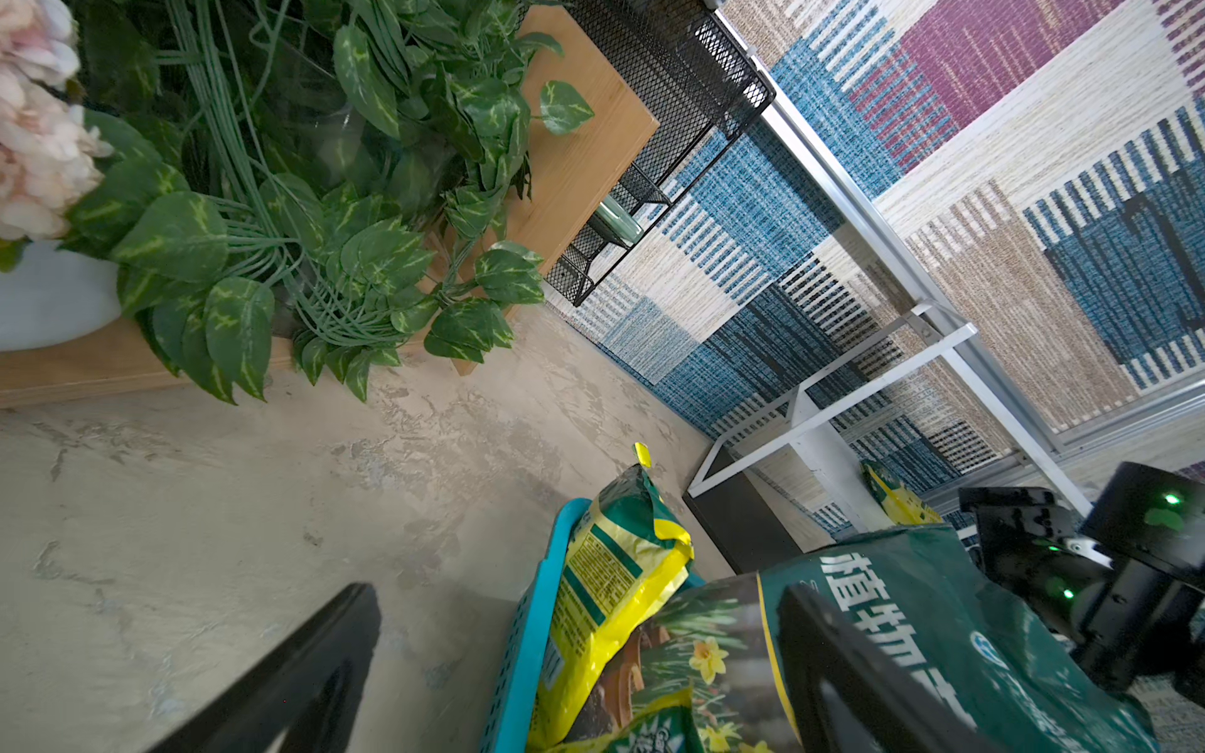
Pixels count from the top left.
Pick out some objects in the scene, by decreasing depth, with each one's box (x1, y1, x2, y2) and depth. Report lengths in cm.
white metal frame: [688, 300, 1091, 531]; 60.4 cm
white metal frame: [715, 11, 1064, 453]; 49.2 cm
wooden shelf: [0, 6, 658, 409]; 34.3 cm
yellow green packet: [528, 445, 694, 750]; 25.3 cm
green artificial plant: [63, 0, 593, 402]; 20.6 cm
blue plastic basket: [479, 498, 591, 753]; 20.0 cm

